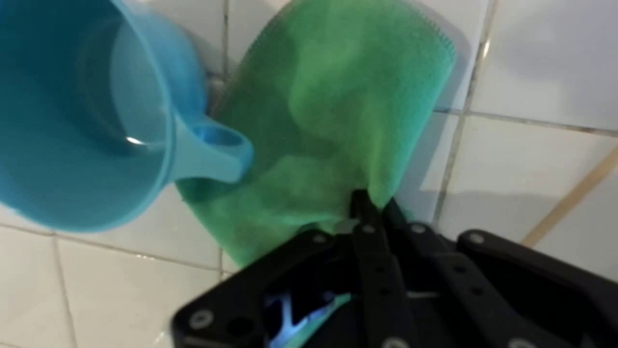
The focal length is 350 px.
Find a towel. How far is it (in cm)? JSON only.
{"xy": [335, 85], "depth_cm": 15.6}
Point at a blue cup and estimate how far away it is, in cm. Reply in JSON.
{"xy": [108, 132], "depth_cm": 18.4}
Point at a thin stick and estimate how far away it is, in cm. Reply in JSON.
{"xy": [604, 168], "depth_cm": 15.8}
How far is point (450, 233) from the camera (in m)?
0.18
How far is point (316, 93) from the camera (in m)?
0.16
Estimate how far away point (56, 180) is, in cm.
15.1
